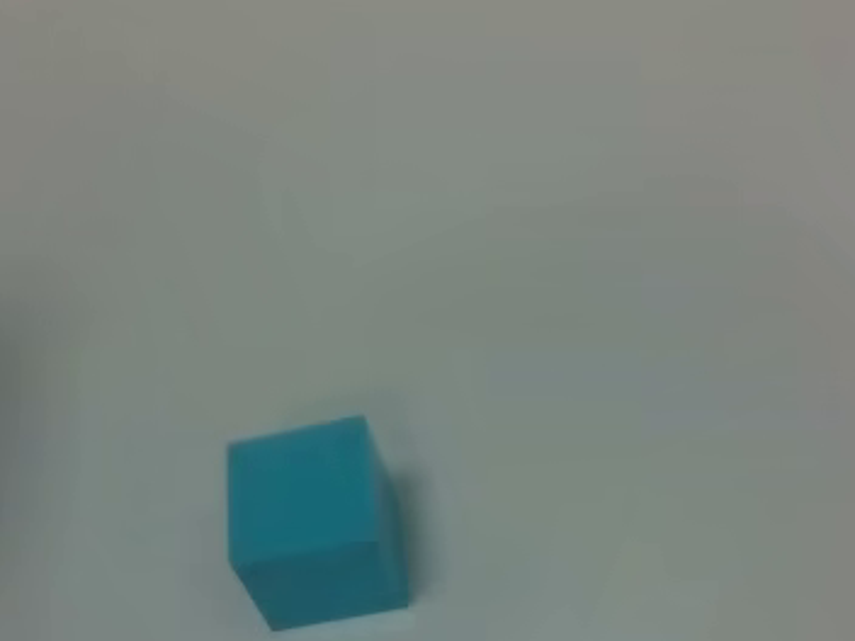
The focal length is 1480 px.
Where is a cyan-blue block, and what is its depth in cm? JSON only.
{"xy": [316, 549], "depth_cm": 36.3}
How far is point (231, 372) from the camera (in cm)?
45.7
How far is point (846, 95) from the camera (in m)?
0.47
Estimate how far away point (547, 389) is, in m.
0.43
